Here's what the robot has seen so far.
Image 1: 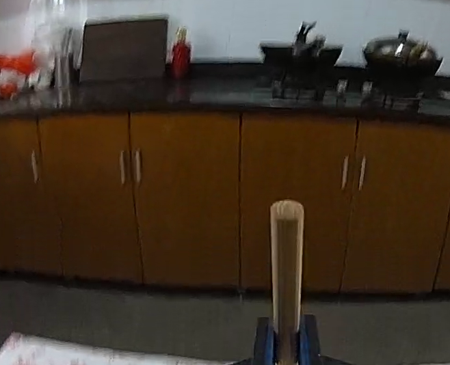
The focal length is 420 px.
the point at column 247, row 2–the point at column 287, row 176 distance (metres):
0.9
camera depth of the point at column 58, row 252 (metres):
1.6
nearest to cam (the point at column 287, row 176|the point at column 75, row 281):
point at column 287, row 176
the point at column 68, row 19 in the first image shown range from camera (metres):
1.9
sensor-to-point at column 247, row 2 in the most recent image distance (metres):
1.8
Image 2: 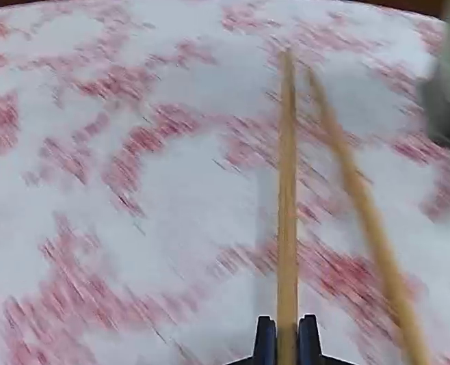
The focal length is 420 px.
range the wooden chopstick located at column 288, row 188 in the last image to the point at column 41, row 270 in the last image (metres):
0.1
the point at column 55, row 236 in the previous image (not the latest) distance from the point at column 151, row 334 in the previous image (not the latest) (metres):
0.6
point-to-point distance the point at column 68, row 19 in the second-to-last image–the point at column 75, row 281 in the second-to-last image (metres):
1.3
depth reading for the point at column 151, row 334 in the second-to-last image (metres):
1.4
